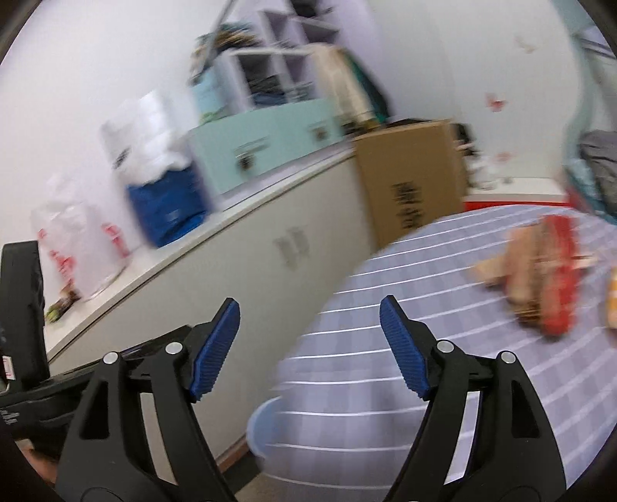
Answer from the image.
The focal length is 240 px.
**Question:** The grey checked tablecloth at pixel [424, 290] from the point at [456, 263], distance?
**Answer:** Roughly 6.5 centimeters in a straight line.

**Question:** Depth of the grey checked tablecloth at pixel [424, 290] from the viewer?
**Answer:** I'd estimate 25.4 centimeters.

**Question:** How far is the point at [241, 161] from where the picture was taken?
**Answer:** Around 75.8 centimeters.

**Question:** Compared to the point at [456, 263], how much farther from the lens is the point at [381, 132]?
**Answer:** 66.4 centimeters farther.

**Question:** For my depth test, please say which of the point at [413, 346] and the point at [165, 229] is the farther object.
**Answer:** The point at [165, 229] is further.

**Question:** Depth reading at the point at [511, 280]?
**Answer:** Close to 17.6 centimeters.

